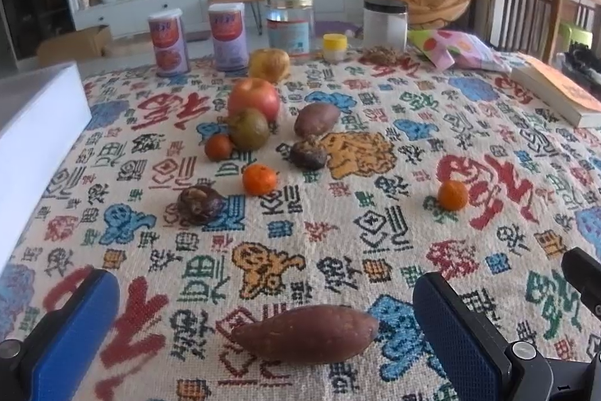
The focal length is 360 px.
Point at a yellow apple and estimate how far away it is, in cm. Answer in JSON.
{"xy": [269, 64], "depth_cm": 55.3}
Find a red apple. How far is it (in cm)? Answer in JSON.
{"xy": [252, 98], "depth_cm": 43.4}
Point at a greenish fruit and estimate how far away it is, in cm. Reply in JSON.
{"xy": [249, 128], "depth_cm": 39.6}
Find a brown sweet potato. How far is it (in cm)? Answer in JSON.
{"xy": [305, 340], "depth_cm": 20.0}
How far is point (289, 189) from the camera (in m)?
0.360
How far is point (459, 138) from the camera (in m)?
0.398
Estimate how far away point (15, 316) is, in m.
0.244
